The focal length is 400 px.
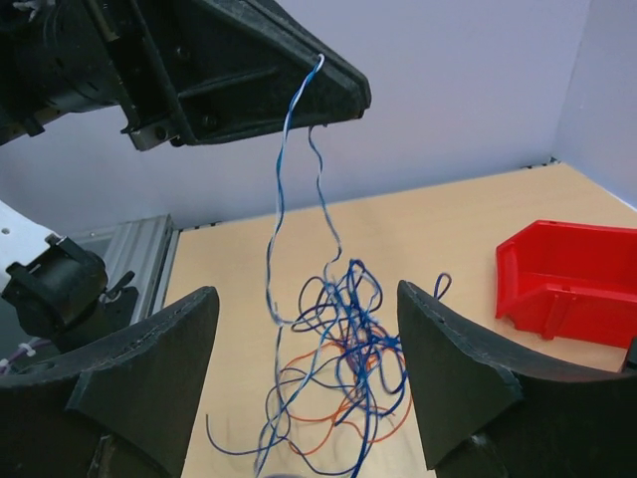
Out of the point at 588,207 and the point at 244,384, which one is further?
the point at 588,207

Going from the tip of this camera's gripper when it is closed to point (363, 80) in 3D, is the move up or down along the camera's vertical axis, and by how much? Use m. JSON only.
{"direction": "up", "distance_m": 0.083}

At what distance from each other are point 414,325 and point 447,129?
646mm

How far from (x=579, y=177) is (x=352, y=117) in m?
0.673

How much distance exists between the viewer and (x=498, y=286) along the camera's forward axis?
0.459 meters

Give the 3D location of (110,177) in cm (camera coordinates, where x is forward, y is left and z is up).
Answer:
(66.5, 35.7, 10.9)

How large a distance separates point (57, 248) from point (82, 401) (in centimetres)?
41.4

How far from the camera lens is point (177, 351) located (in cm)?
10.5

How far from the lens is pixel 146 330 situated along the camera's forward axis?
0.097 metres

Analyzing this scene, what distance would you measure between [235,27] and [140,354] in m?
0.126

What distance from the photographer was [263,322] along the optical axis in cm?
49.5

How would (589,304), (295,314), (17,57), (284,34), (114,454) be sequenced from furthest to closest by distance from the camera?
(295,314), (589,304), (17,57), (284,34), (114,454)

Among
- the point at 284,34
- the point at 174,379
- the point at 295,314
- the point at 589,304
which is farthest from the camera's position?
the point at 295,314

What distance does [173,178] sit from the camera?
682mm

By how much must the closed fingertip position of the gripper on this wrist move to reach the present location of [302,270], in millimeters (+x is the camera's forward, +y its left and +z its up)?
(415, 21, -21)

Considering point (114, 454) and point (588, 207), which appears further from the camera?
point (588, 207)

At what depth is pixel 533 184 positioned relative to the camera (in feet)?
2.178

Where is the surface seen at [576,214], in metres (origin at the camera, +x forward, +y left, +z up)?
(0.588, -0.387, 0.041)

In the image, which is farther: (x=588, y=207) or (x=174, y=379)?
(x=588, y=207)

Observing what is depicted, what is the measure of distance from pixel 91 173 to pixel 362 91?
2.114ft

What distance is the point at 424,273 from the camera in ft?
1.731

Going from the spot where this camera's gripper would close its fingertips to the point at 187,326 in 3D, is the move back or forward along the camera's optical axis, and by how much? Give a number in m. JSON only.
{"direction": "back", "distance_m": 0.037}

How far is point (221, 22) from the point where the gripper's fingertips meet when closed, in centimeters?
11.1

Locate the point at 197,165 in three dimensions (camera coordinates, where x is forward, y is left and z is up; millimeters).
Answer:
(675, 211, 131)

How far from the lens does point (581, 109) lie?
0.663 meters

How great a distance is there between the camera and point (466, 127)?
0.699 metres

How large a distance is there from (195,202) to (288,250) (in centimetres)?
22.7
